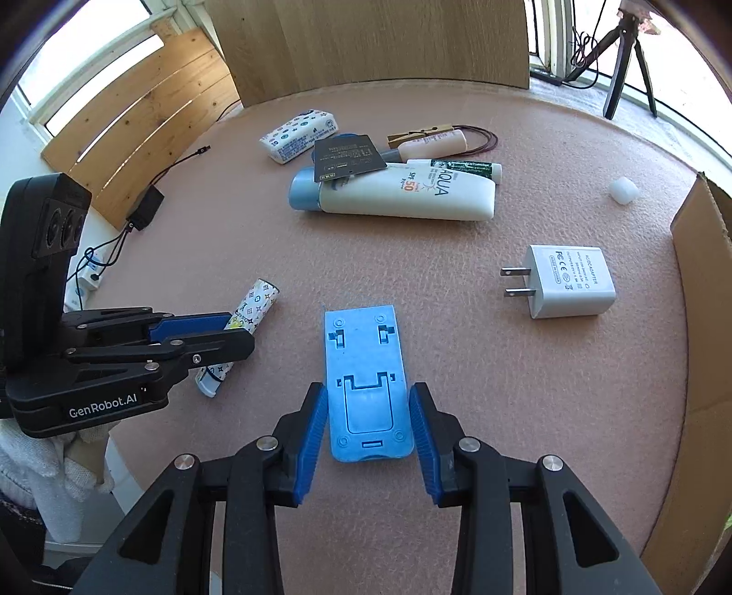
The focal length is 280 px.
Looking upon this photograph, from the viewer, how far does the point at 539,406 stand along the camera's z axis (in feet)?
0.37

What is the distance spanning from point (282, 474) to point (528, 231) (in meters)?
0.18

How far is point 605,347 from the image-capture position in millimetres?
112

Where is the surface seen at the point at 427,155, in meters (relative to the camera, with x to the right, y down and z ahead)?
(0.047, -0.126, 0.191)

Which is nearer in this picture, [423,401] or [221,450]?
[423,401]

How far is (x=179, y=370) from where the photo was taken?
0.11 m

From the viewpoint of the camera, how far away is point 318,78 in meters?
0.35

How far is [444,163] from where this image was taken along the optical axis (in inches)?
6.87

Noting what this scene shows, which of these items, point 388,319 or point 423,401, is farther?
point 388,319

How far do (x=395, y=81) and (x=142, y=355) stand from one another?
445 millimetres

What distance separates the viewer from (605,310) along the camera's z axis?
11.1 cm

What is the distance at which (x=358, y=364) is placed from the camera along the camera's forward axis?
0.427ft

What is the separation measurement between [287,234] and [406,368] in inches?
5.42

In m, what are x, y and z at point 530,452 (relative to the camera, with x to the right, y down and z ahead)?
(0.077, 0.063, 0.106)

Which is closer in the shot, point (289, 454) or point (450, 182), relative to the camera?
point (289, 454)

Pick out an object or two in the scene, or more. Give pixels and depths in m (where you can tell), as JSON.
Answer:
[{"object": "blue plastic phone stand", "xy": [366, 385], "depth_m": 0.125}, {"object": "small white cap", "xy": [622, 190]}, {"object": "cardboard box", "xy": [700, 283]}, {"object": "white USB charger", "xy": [564, 282], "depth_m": 0.111}]

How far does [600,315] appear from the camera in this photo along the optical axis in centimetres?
11.9

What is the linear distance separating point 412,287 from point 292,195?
114 mm
